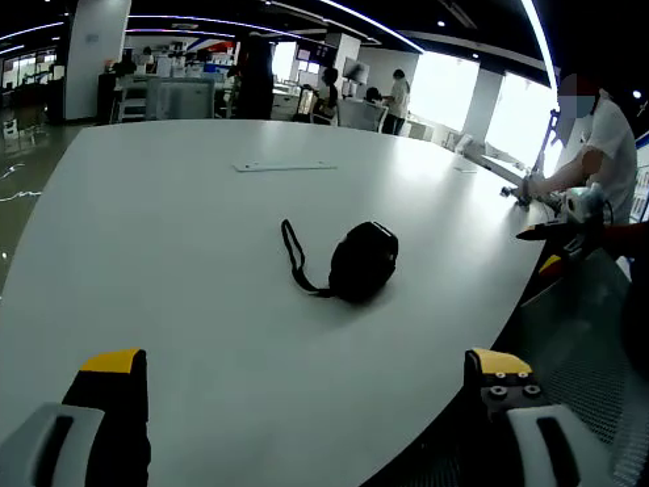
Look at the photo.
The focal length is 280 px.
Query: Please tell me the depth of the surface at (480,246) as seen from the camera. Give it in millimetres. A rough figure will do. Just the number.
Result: 565
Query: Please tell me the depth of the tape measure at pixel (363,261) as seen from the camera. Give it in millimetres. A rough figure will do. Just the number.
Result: 308
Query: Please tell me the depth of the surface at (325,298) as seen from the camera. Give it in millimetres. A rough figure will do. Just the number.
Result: 325
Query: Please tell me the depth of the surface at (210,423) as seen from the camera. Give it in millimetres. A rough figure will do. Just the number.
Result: 171
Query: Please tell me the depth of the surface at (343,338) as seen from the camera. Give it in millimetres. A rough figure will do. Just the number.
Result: 282
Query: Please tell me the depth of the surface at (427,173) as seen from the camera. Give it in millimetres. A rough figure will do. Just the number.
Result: 1031
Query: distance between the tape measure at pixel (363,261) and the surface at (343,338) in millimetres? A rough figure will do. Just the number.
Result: 87
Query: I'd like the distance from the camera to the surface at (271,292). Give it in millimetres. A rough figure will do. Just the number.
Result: 314
